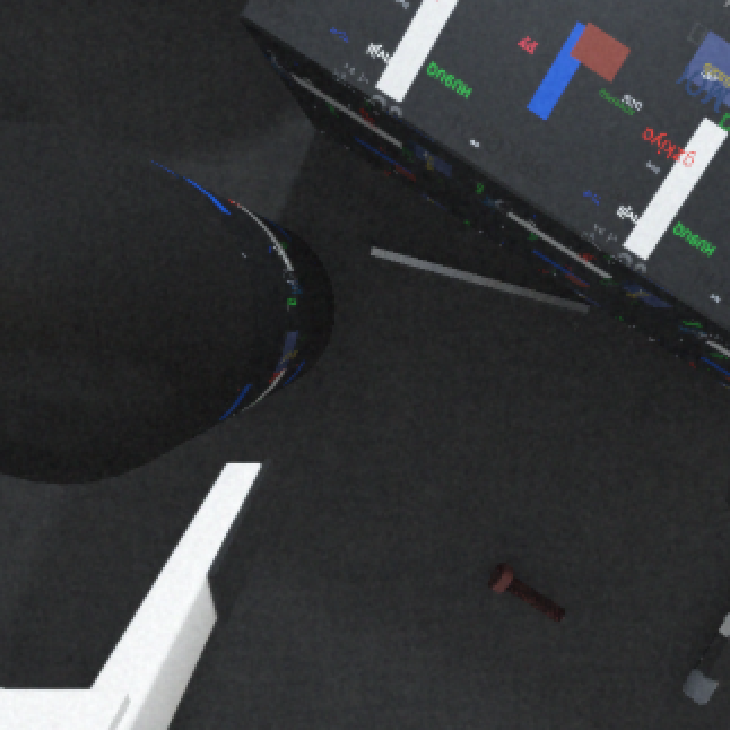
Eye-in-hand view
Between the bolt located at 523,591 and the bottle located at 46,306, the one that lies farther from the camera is the bolt.
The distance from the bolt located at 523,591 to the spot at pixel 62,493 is 18.3 cm.
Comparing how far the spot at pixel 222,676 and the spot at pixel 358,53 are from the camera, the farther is the spot at pixel 222,676.
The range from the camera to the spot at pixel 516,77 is 13.0 cm.
